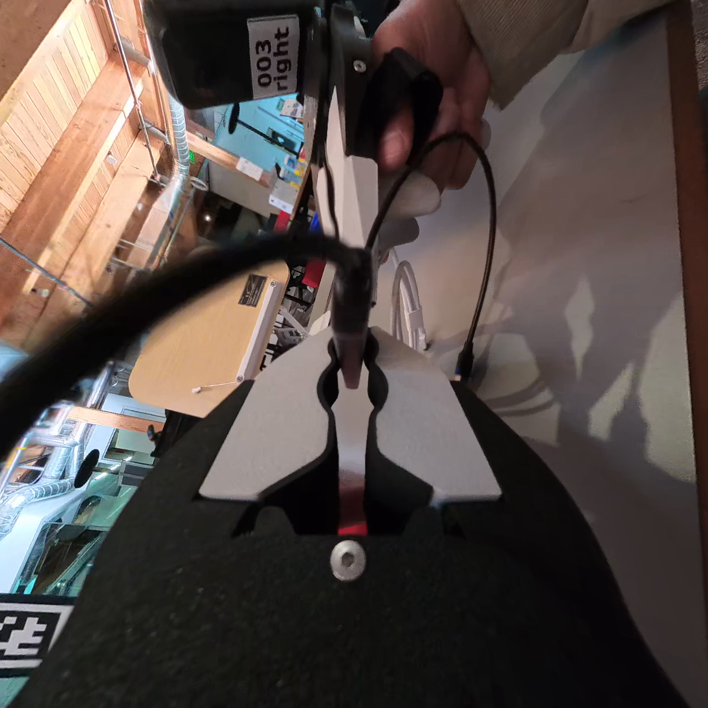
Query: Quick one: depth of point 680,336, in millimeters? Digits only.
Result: 115
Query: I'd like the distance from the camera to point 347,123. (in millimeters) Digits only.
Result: 131
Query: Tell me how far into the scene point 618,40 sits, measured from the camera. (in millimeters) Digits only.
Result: 184
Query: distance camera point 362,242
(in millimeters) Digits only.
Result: 140
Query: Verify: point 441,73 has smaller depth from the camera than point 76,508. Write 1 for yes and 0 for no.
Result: 1
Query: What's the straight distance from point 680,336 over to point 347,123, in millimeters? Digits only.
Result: 161
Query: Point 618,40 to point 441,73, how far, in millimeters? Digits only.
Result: 121
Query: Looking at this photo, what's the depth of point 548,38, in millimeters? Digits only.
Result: 171
